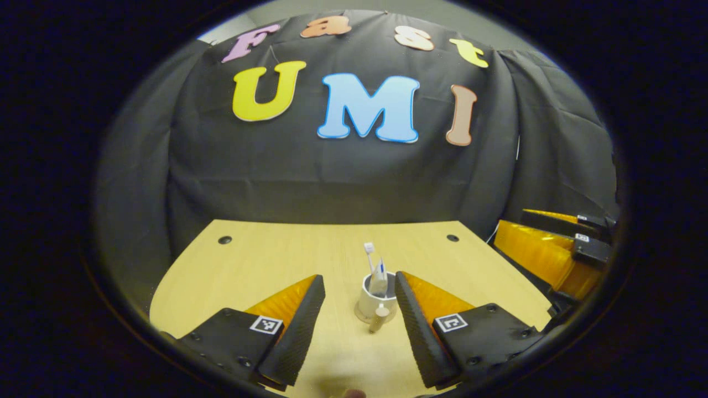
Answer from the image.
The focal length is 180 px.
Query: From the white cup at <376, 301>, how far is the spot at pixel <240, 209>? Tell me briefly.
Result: Roughly 73.4 centimetres.
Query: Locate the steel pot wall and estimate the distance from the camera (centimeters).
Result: I can't see the steel pot wall here.
